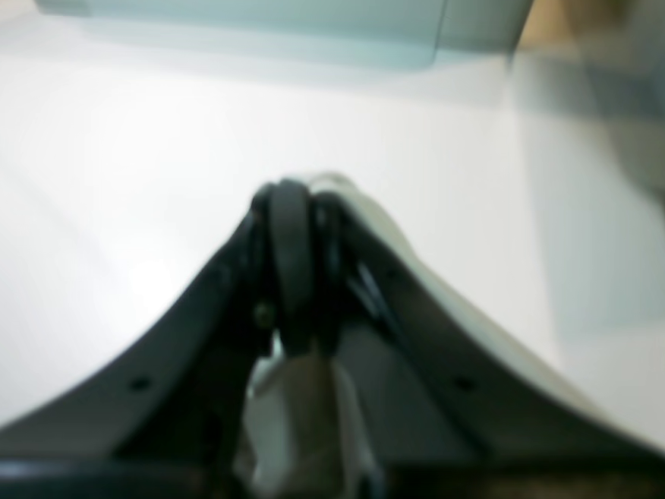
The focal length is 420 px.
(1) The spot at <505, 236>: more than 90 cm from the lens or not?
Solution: no
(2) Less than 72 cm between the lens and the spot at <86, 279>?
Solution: yes
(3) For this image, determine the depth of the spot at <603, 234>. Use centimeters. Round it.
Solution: Its depth is about 42 cm.
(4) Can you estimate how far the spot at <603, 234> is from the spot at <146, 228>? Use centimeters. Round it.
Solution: Looks like 45 cm.
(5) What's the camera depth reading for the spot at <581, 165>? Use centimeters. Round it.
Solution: That's 47 cm.
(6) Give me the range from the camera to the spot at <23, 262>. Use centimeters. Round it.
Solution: About 39 cm from the camera.
